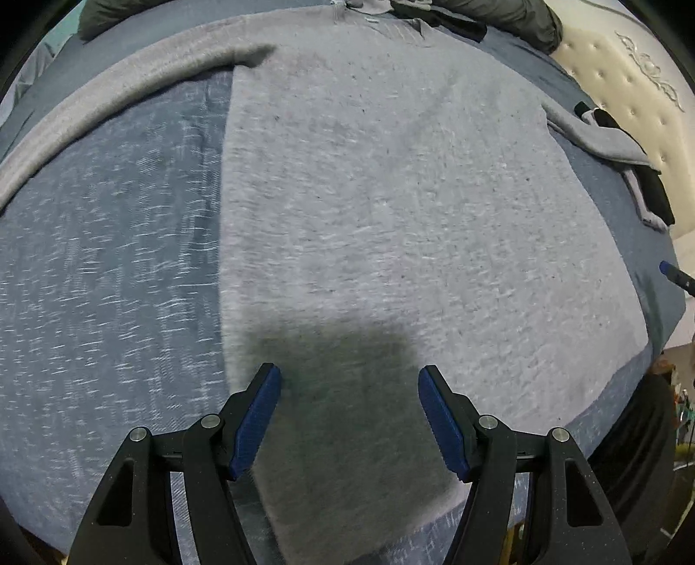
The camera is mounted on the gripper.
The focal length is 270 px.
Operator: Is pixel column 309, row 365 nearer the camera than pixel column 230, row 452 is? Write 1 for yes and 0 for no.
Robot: 0
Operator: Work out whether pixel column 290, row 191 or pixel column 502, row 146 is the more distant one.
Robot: Pixel column 502, row 146.
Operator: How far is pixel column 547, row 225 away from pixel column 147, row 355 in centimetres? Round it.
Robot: Approx. 32 centimetres.
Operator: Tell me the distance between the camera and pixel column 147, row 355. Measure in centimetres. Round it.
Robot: Approx. 12 centimetres.
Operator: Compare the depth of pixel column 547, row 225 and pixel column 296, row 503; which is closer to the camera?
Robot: Pixel column 296, row 503.
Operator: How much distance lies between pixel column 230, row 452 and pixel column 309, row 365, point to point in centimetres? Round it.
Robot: Approx. 7 centimetres.
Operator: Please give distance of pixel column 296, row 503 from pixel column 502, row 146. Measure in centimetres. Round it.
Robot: Approx. 34 centimetres.
